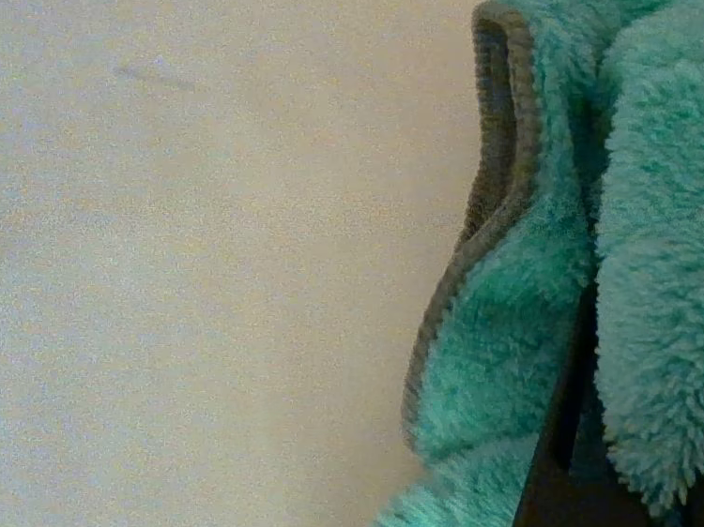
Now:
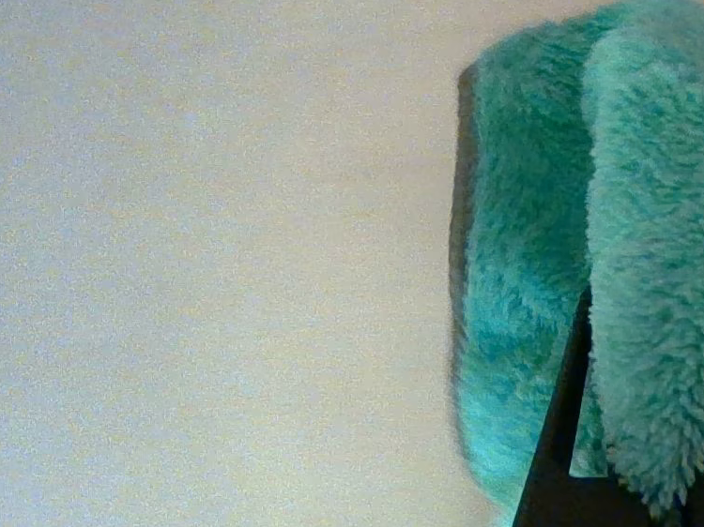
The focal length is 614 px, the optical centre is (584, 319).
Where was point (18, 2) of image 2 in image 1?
out of view
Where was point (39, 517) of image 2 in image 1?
out of view
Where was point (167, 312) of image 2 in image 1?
out of view
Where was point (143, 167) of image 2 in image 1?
out of view
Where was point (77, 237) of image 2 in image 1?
out of view
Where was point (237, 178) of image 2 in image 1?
out of view
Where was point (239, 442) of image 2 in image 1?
out of view
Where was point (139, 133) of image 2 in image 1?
out of view
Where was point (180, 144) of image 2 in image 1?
out of view
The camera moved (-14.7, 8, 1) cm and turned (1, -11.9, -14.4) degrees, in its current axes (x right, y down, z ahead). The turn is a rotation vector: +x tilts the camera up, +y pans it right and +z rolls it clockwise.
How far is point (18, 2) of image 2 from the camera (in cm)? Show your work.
Match in image 1: out of view, so can't triangulate
Depth ≈ 22.6 cm
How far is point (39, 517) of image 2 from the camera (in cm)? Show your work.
Match in image 1: out of view, so can't triangulate
Depth ≈ 19.7 cm
